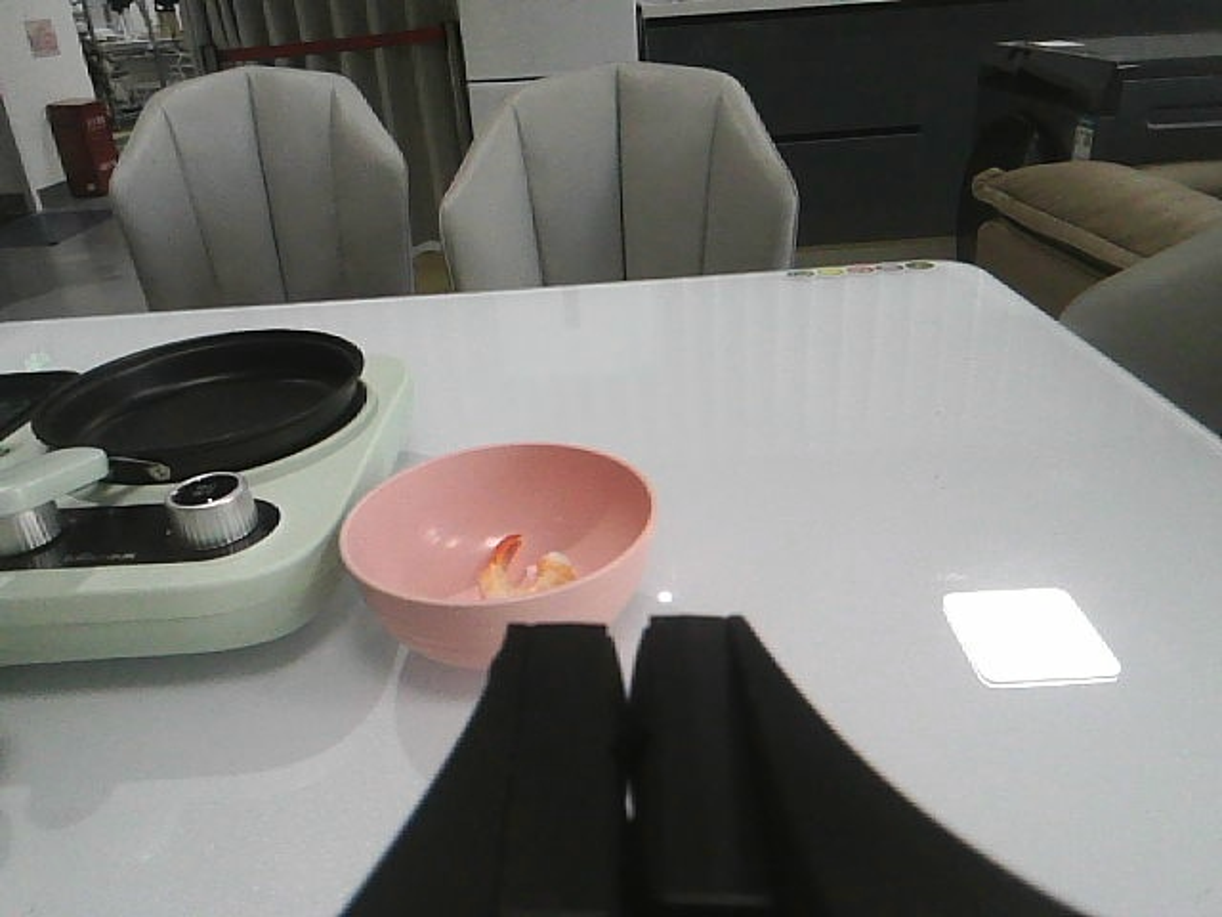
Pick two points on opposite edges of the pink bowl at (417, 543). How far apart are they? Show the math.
True span ≈ 12.7 cm
Edges: (366, 596), (650, 494)
Apparent span = √((650 − 366)² + (596 − 494)²) = 302 px
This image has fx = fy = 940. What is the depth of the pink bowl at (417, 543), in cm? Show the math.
Distance from the camera = focal length × true span / apparent span = 940 × 12.7 / 302 = 39.5 cm
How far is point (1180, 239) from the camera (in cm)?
118.6
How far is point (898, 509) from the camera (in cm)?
49.3
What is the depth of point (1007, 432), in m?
0.564
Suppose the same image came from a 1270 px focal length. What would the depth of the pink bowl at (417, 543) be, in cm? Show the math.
Distance from the camera = focal length × true span / apparent span = 1270 × 12.7 / 302 = 53.4 cm
